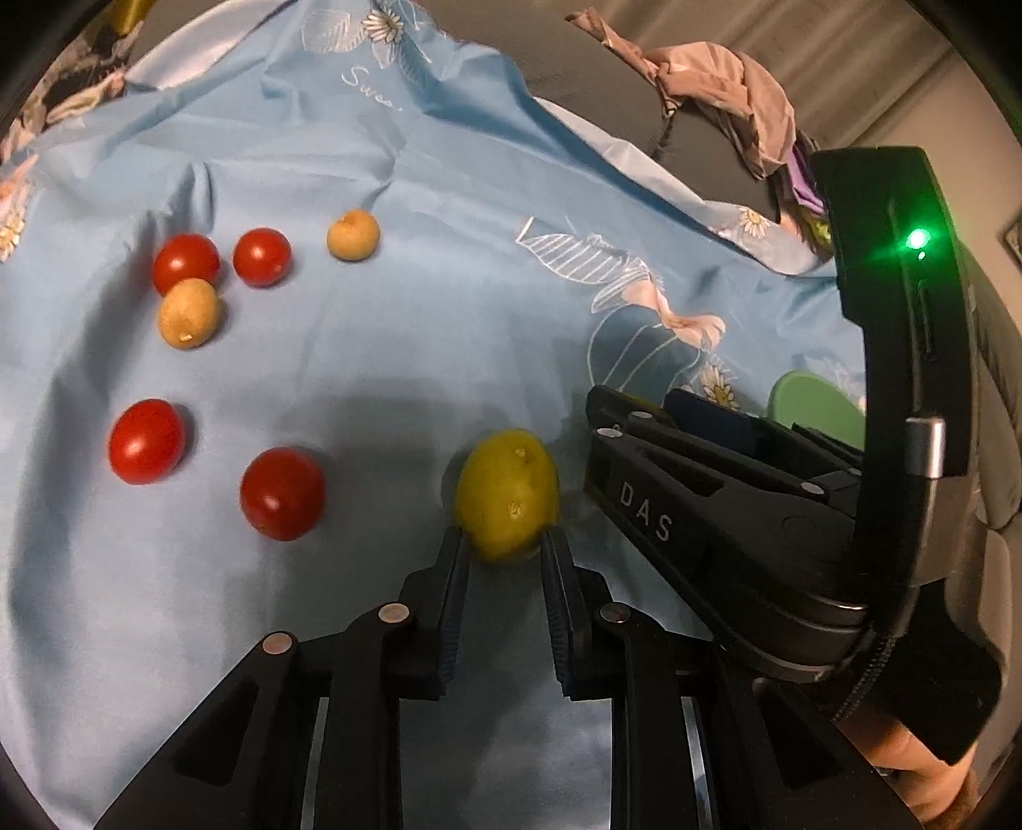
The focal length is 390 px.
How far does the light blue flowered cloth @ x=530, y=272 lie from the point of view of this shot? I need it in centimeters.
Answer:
The light blue flowered cloth @ x=530, y=272 has a depth from the camera of 21.4 cm.
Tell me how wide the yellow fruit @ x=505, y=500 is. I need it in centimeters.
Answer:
In reality, the yellow fruit @ x=505, y=500 is 3.4 cm wide.
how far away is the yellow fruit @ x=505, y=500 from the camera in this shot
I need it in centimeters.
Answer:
The yellow fruit @ x=505, y=500 lies at roughly 11.9 cm from the camera.
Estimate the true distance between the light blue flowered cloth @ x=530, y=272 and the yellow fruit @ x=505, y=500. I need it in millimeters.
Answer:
The vector from the light blue flowered cloth @ x=530, y=272 to the yellow fruit @ x=505, y=500 has a length of 150 mm.
